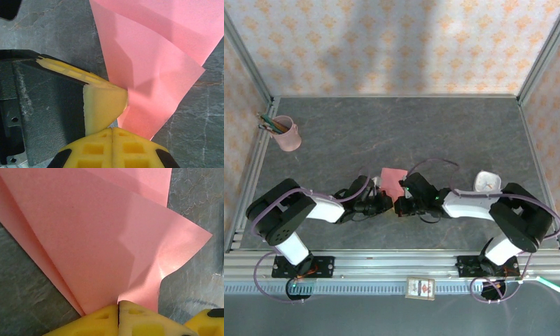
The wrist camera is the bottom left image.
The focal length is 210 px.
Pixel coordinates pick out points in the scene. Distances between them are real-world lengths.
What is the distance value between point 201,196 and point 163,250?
0.238 feet

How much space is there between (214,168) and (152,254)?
11.2cm

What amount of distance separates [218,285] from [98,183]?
0.709 ft

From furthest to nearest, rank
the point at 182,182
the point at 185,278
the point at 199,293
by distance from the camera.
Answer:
the point at 199,293 → the point at 185,278 → the point at 182,182

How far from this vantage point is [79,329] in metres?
0.072

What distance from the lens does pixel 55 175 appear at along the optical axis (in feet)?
0.199

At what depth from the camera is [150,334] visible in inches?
2.89

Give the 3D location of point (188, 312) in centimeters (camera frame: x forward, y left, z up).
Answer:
(17.3, -6.4, -5.0)

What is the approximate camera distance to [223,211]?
0.199 metres

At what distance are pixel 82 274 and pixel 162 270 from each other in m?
0.055

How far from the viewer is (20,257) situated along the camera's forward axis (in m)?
0.061

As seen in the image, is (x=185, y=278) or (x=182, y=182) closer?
(x=182, y=182)

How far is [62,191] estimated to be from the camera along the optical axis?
0.063 metres

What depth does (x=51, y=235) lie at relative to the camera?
0.065 metres

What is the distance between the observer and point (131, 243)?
0.297 feet

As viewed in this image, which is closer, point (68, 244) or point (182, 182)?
point (68, 244)

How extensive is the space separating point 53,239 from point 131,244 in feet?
0.121

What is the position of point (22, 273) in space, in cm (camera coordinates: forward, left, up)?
(6.2, 2.6, -0.6)

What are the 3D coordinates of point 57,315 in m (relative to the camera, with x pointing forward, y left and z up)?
(0.075, 0.019, -0.023)

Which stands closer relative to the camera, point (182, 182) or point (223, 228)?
point (182, 182)

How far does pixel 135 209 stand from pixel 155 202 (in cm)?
2.2

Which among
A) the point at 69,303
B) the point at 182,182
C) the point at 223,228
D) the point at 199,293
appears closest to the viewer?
the point at 69,303

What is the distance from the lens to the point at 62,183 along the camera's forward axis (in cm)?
6.2
